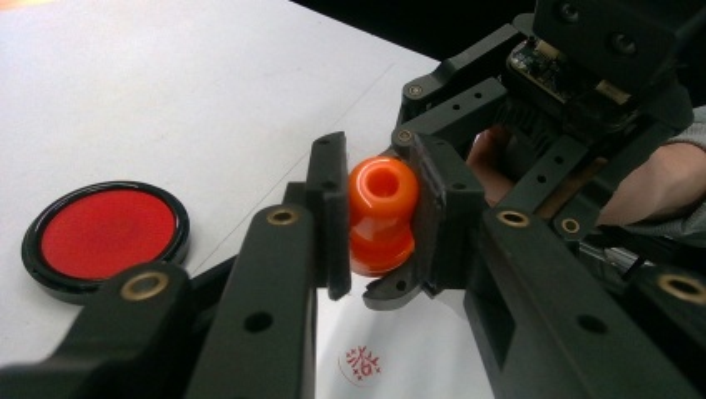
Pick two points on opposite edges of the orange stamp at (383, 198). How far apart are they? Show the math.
Actual span ≈ 3.5 cm
Endpoints: (383, 157), (383, 275)
Span in the image = 275 − 157 = 118 px
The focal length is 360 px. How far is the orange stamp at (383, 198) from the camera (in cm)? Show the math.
Depth = focal length × actual span ÷ span in the image = 360 × 3.5 ÷ 118 = 10.7 cm
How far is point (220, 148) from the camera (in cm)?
25.2
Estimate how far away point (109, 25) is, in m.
0.33
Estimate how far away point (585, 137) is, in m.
0.12
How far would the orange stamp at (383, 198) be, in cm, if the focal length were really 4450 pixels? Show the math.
Depth = focal length × actual span ÷ span in the image = 4450 × 3.5 ÷ 118 = 132.0 cm
